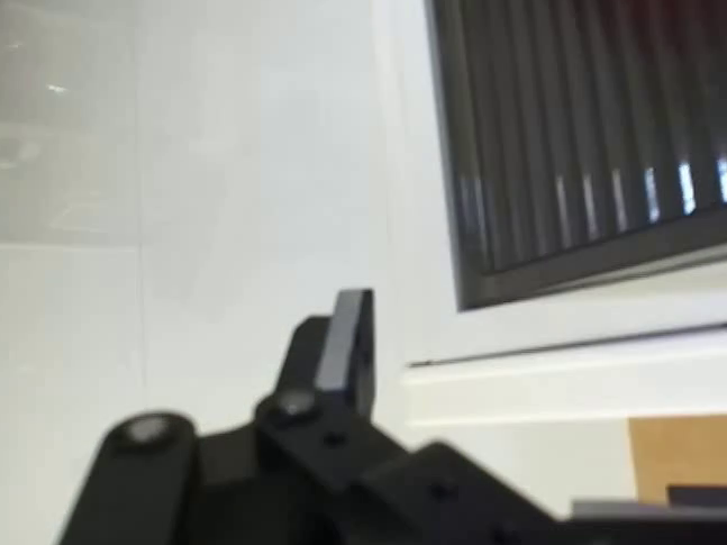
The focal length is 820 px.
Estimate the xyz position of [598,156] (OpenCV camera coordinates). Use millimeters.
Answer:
(69, -34, 237)

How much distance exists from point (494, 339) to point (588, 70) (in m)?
0.090

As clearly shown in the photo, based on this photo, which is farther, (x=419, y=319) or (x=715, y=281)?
(x=419, y=319)

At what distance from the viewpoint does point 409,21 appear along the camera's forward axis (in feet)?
0.997

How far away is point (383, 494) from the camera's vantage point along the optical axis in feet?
0.304

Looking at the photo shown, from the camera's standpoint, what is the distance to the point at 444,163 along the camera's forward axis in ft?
0.950

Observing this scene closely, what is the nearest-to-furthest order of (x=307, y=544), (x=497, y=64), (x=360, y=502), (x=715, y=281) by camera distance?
1. (x=360, y=502)
2. (x=307, y=544)
3. (x=715, y=281)
4. (x=497, y=64)

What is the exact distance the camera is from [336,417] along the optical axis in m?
0.116

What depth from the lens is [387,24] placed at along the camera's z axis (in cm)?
31.4

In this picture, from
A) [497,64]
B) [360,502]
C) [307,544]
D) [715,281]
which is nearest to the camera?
[360,502]

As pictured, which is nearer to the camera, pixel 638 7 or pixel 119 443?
pixel 119 443

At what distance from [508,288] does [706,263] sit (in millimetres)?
71

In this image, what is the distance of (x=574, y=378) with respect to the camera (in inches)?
9.46

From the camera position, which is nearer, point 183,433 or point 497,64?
point 183,433

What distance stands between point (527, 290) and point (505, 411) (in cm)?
4.0

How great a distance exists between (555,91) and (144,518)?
0.637 ft

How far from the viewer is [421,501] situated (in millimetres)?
91

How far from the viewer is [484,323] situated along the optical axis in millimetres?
271

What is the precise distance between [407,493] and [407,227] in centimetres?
21.7

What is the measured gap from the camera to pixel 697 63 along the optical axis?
0.212m

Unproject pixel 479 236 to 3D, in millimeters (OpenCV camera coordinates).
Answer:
(39, -12, 276)

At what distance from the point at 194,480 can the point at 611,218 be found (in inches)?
6.37

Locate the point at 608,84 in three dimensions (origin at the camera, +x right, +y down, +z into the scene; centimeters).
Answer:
(7.2, -5.5, 23.5)
